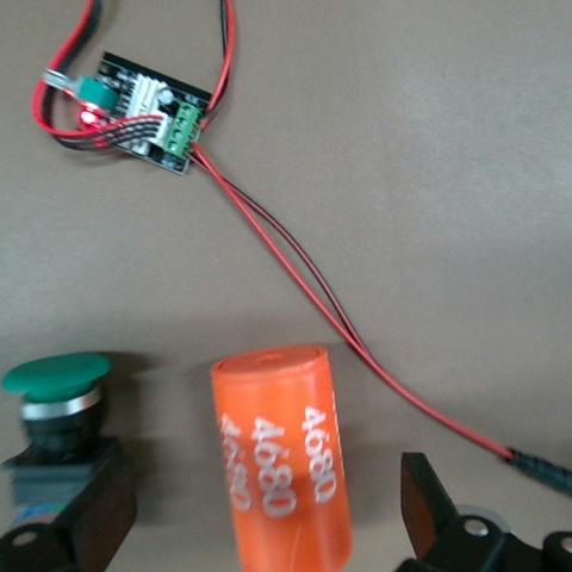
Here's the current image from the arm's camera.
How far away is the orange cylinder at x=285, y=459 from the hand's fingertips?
0.8 cm.
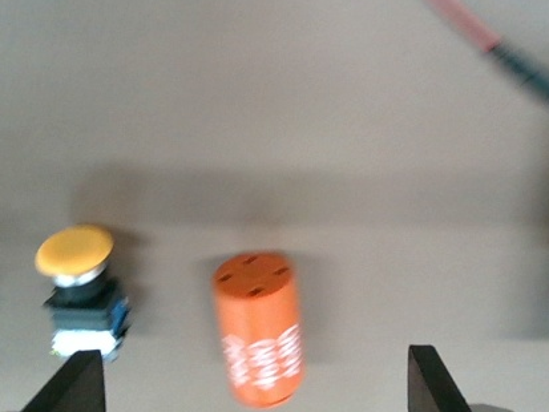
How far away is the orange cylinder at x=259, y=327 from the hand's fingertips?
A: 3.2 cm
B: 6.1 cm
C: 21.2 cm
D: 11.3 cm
D
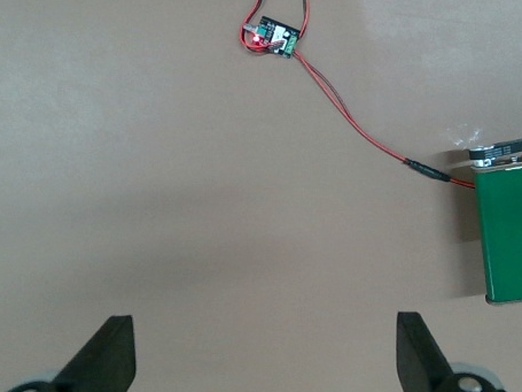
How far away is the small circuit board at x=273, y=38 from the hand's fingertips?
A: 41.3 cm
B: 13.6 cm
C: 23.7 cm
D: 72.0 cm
A
